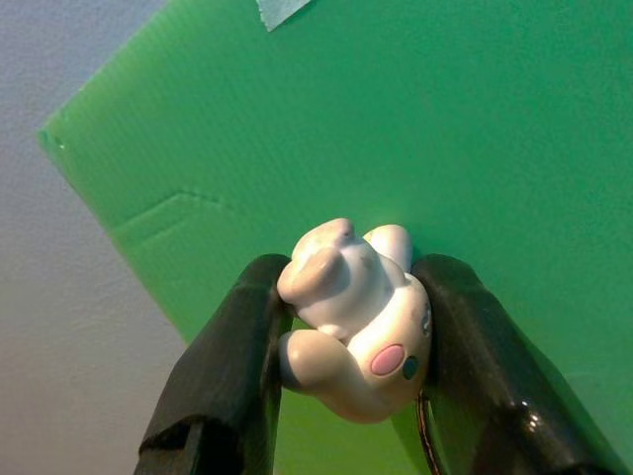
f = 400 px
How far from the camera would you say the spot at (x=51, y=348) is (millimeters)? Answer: Roughly 185 millimetres.
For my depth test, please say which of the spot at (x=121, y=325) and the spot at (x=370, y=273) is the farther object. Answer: The farther one is the spot at (x=121, y=325).
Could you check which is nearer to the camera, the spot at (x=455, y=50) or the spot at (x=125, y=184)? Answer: The spot at (x=455, y=50) is closest.
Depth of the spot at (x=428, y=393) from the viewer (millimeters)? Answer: Somewhere near 87 millimetres.
